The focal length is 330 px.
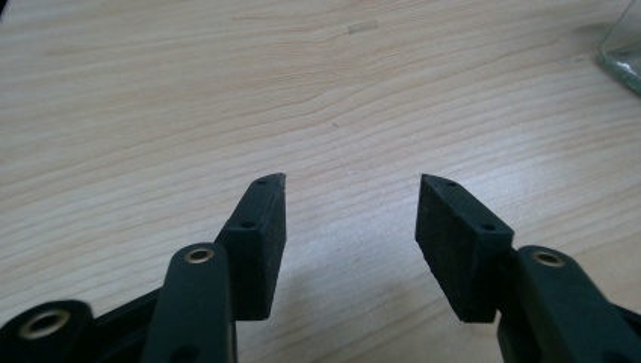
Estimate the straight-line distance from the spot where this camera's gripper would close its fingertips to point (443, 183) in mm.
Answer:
33

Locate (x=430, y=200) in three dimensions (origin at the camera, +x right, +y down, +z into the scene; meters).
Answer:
(0.030, 0.005, 0.091)

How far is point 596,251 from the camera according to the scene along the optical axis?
0.409 feet

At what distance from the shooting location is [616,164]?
0.486ft

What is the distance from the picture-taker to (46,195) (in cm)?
14.6

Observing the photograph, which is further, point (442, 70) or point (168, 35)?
point (168, 35)

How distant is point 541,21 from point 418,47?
9.2cm

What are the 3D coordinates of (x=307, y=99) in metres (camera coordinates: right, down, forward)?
(-0.008, -0.046, 0.179)

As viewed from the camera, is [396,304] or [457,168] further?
[457,168]

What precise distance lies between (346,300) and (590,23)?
245 mm

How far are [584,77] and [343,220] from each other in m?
0.166

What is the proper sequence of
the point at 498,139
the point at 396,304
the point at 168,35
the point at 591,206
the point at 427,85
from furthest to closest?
the point at 168,35, the point at 427,85, the point at 498,139, the point at 591,206, the point at 396,304

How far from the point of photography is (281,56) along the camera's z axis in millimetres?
202

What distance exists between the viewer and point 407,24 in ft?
0.719

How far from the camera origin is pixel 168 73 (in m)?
0.195

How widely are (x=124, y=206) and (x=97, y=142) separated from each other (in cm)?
4.7

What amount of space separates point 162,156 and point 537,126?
7.34 inches

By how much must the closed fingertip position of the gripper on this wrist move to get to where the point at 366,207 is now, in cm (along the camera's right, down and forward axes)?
(1.0, 0.5, 2.6)

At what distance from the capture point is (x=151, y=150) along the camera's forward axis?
16.0 cm

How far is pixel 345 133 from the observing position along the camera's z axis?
16.3 centimetres

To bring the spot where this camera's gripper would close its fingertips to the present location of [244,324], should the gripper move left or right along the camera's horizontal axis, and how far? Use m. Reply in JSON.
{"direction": "left", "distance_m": 0.036}

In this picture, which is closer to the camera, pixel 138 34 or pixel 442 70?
pixel 442 70

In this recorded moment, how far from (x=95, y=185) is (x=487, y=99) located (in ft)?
0.658

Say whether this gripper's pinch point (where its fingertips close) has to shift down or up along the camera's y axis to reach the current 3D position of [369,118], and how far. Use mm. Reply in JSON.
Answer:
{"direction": "up", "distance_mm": 39}

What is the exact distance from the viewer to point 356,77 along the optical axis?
7.40 inches

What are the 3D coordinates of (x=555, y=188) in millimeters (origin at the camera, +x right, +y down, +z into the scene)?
(102, 2, 142)

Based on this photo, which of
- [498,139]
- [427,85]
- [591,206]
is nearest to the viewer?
[591,206]
